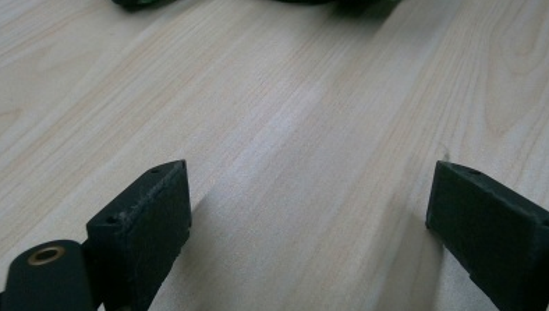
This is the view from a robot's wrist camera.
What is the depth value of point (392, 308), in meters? 0.088
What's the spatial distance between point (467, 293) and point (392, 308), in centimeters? 2.4
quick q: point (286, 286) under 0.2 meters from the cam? yes
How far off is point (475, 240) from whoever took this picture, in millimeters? 68
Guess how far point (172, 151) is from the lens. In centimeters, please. 11.6
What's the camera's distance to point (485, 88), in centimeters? 12.9
